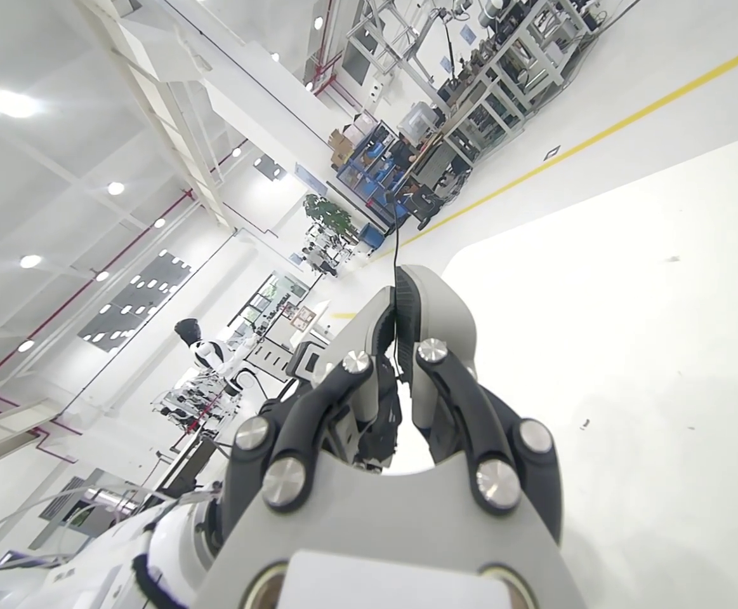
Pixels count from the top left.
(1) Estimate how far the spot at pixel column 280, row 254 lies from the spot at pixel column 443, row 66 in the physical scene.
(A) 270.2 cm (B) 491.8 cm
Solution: (B)
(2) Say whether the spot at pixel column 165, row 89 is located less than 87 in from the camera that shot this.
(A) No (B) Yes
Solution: (A)
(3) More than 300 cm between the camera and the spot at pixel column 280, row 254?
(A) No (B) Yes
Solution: (B)
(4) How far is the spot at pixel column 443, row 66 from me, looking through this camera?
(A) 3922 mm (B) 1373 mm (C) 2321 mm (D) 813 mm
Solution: (A)
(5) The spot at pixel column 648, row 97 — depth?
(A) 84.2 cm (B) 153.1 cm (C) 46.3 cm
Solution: (B)
